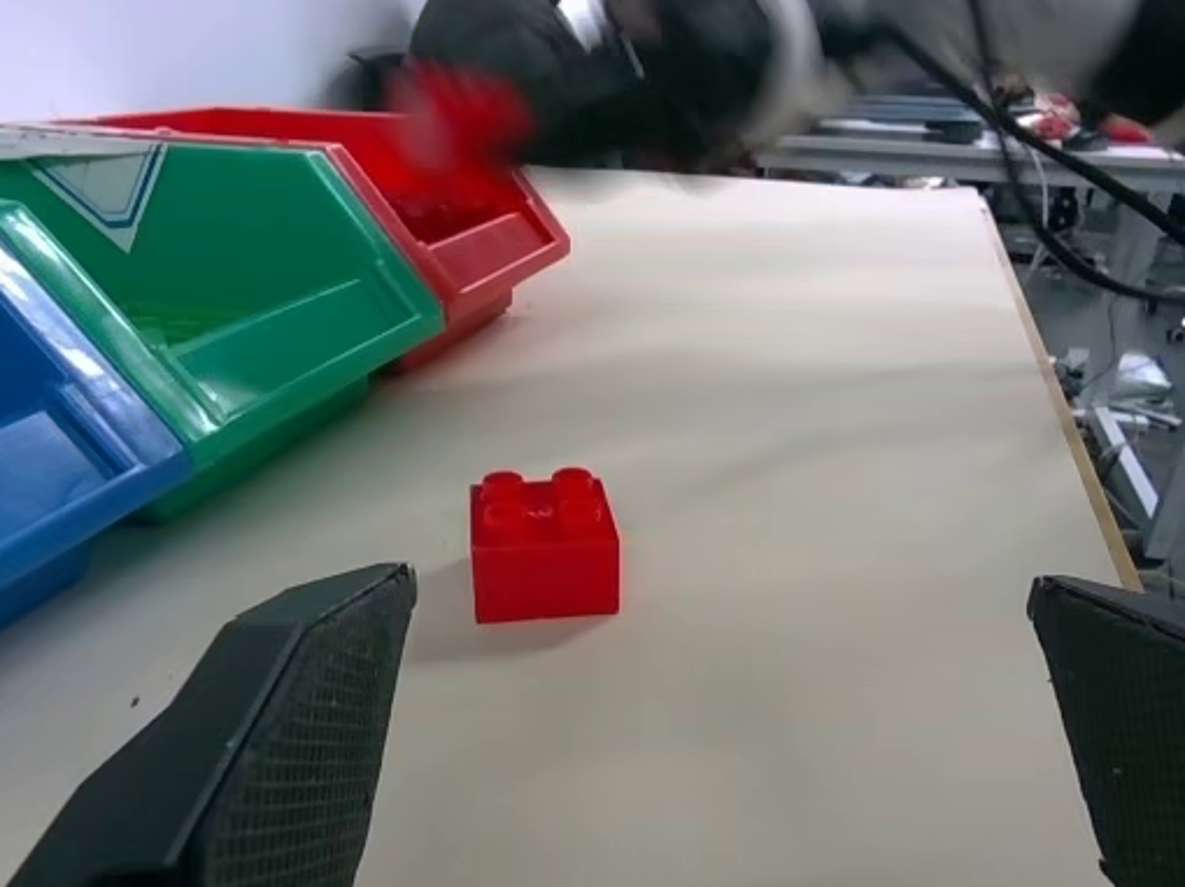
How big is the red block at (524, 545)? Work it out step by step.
Real span ≈ 3.2 cm
Opposite edges: (472, 548), (621, 540)
Apparent span = √((621 - 472)² + (548 - 540)²) = 149 px
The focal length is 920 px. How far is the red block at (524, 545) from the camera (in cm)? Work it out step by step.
Depth = focal length · real span / apparent span = 920 · 3.2 / 149 = 19.8 cm
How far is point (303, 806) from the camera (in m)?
0.070
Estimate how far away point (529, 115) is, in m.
0.295
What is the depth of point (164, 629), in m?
0.197
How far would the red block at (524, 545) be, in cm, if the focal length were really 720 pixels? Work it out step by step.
Depth = focal length · real span / apparent span = 720 · 3.2 / 149 = 15.5 cm
